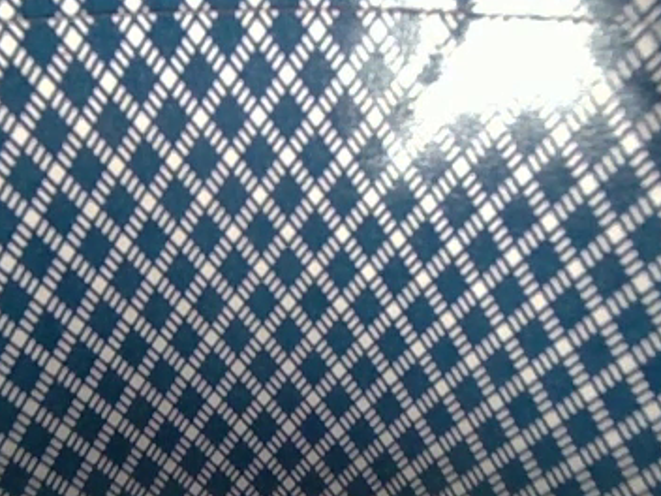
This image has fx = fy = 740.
pixel column 637, row 286 depth estimate: 0.052 m
pixel column 260, row 286 depth: 0.052 m
estimated depth of pixel column 218, row 348: 0.053 m
